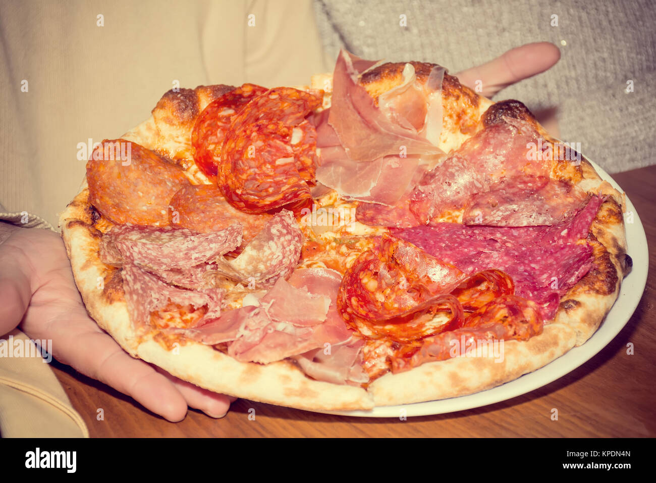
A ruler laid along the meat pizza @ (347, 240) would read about 32.3 cm.
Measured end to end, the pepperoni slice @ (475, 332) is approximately 8.2 cm.
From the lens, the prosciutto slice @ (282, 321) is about 41.4 cm away.
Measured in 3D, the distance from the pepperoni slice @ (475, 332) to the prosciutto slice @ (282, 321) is 9.9 cm.
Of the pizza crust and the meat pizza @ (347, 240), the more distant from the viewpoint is the meat pizza.
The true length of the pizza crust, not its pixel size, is 29.0 cm.
